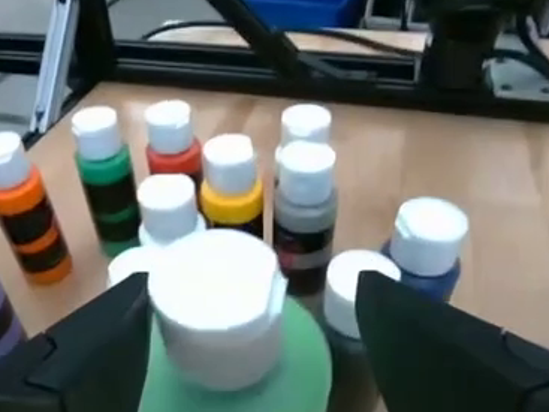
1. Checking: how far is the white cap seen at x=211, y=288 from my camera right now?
0.092 m.
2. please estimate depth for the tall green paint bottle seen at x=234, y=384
0.097 m.
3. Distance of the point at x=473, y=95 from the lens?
0.442 m.
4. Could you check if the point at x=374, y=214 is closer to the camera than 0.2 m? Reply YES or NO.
NO.
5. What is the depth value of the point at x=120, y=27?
2.666 m.
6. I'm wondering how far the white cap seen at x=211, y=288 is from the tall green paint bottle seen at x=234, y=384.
0.021 m.
